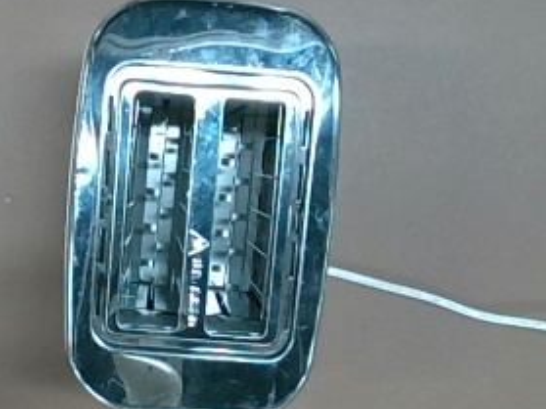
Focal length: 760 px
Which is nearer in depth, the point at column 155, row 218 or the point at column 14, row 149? the point at column 155, row 218
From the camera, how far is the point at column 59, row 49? 59.7 centimeters
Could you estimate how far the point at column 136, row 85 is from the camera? 43.2 centimeters
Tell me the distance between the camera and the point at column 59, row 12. 59.5 centimeters
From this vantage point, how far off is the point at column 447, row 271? 65.8 centimeters
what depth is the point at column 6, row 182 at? 59.7 centimeters
